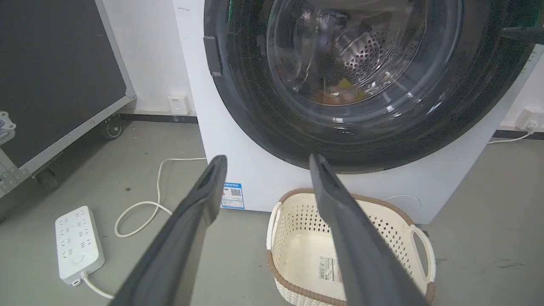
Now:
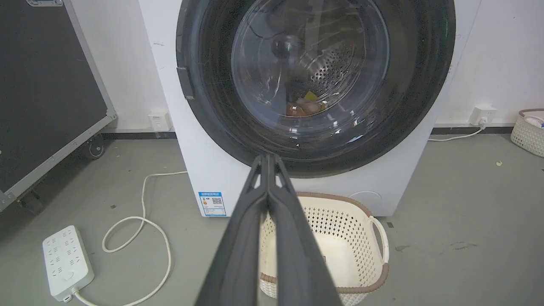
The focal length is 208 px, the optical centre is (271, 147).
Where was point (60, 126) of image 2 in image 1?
[78, 103]
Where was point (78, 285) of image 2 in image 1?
[88, 269]
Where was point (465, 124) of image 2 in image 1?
[510, 127]
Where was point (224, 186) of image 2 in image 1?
[245, 177]
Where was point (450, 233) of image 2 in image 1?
[493, 249]
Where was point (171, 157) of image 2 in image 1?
[188, 142]
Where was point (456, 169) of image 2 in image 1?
[499, 176]
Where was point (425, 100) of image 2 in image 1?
[502, 92]
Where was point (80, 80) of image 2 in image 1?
[100, 57]
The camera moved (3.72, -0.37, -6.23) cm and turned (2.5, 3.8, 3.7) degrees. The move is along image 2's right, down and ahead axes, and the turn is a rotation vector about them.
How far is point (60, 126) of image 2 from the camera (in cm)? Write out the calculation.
Same point in image 1: (78, 103)
Lens distortion: too large to triangulate
Depth by eye ≈ 80.7 cm
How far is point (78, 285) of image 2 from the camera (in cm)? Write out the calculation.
Same point in image 1: (88, 269)
Lens distortion: too large to triangulate
Depth by eye ≈ 52.8 cm
